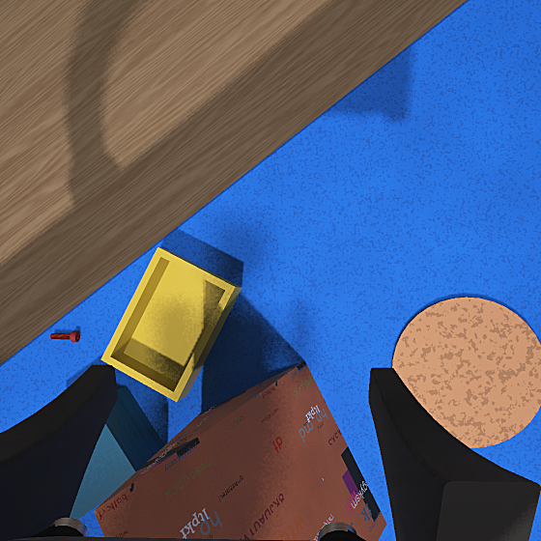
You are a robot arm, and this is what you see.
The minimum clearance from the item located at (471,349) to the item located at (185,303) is 10.4 centimetres.
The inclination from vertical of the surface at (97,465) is 90°.
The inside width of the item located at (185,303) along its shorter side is 4.6 centimetres.
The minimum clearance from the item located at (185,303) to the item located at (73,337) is 2.8 centimetres.
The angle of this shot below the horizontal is 83°.
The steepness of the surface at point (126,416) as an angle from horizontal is 90°.
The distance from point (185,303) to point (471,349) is 18.1 centimetres.
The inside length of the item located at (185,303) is 6.9 centimetres.
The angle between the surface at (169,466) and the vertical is 27°.
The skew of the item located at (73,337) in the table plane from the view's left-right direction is 1°.
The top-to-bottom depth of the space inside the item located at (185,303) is 2.0 centimetres.
